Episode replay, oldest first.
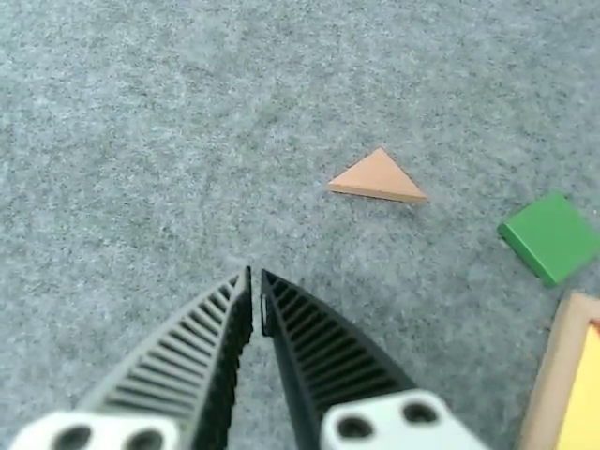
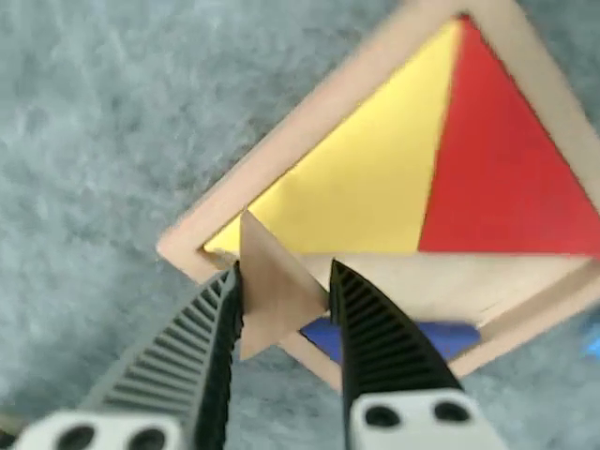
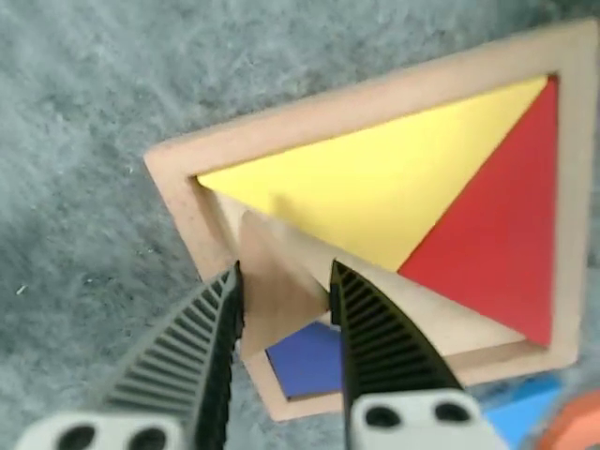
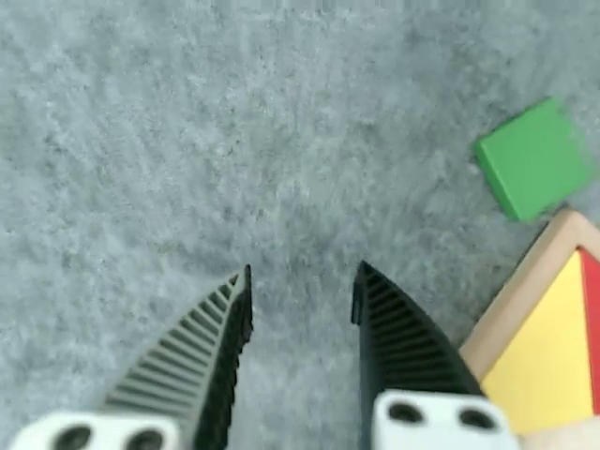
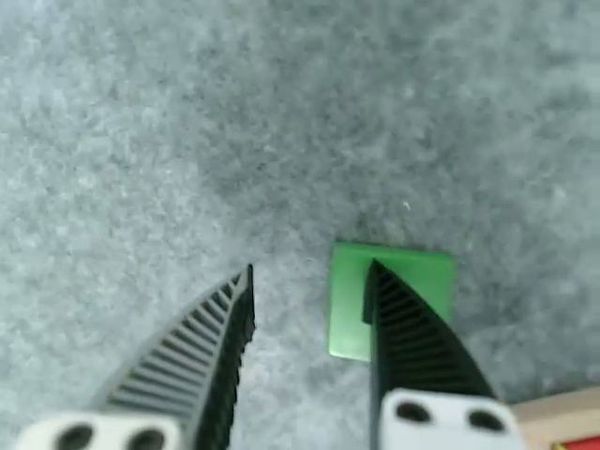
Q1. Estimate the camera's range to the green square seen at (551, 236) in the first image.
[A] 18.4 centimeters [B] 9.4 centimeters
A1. A

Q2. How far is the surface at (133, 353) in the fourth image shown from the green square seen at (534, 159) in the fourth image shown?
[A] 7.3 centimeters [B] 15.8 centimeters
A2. B

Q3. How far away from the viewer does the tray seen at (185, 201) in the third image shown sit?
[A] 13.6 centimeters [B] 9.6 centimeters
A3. A

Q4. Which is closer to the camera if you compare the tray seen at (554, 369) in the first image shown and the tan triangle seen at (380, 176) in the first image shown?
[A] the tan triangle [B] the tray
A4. B

